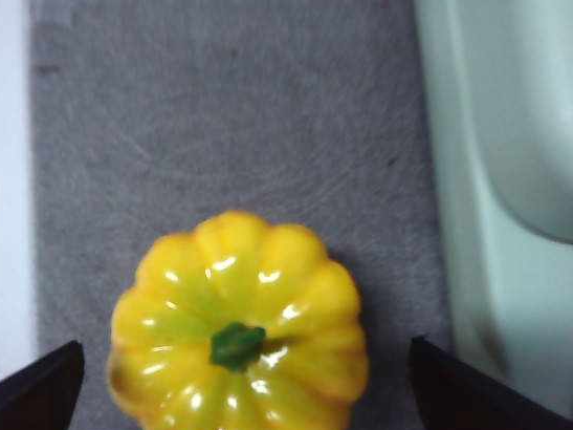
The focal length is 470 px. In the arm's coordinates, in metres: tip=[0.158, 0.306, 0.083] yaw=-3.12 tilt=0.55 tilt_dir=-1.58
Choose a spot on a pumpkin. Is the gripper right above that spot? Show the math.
Pumpkin: pixel (191, 410)
Going straight down, the gripper lands at: (249, 355)
Error right in the image ≈ -0.014 m
Error up in the image ≈ -0.014 m
Image right, in the arm's axes = (cos(yaw), sin(yaw)) = (cos(-3.12), sin(-3.12)) = (-1.000, -0.022)
Image up, in the arm's axes = (-sin(yaw), cos(yaw)) = (0.022, -1.000)
Move = error right * image right + error up * image up = -0.014 * (-1.000, -0.022) + (-0.014) * (0.022, -1.000) = (0.014, 0.014) m
New position = tip + move = (0.158, 0.306) + (0.014, 0.014) = (0.172, 0.320) m
Distance to move = sqrt(0.014^2 + 0.014^2) = 0.01980 m
Lined up (within 0.02 m)? 0.01980 < 0.02, so yes
